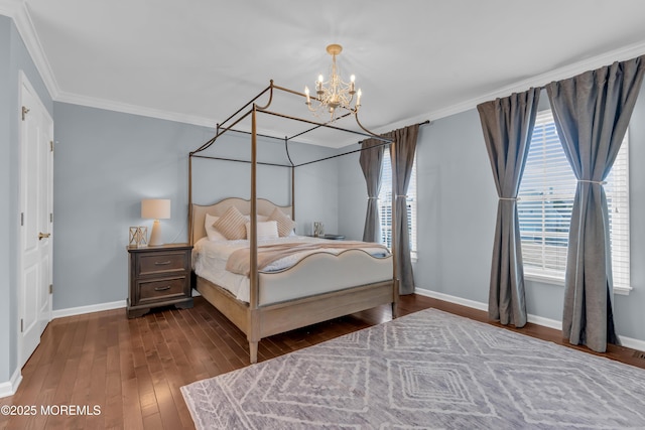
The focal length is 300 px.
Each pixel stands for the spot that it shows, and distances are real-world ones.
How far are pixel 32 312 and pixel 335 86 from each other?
11.0 ft

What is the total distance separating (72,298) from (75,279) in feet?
0.74

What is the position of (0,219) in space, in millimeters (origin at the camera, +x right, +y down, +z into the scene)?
(-2183, 27, 2051)

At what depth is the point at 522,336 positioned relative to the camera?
2.98m

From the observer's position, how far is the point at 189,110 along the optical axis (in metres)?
4.16

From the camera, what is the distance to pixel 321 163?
5.95 meters

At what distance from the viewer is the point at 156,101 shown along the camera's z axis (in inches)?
150

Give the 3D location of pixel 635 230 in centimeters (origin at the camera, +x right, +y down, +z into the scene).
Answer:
(279, 13, 270)

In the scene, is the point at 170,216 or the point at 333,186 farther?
the point at 333,186

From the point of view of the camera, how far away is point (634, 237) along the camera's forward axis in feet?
8.87

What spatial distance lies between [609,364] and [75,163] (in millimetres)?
5723

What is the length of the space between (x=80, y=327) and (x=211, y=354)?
1740 mm

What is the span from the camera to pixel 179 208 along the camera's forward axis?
436cm

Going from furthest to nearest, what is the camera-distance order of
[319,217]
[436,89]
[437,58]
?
[319,217] > [436,89] > [437,58]

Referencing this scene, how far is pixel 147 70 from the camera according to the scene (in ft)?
9.97

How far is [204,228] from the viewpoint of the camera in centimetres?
447

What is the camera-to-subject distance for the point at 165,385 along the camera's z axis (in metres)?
2.16

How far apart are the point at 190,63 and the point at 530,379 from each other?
3915 millimetres

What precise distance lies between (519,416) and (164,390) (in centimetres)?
229

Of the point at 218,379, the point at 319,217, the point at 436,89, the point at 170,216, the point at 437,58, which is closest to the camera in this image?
the point at 218,379

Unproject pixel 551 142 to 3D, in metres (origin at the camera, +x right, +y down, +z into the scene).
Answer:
(2.45, -0.77, 3.23)

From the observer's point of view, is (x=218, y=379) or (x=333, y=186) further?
(x=333, y=186)

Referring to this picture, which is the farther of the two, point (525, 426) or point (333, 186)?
point (333, 186)
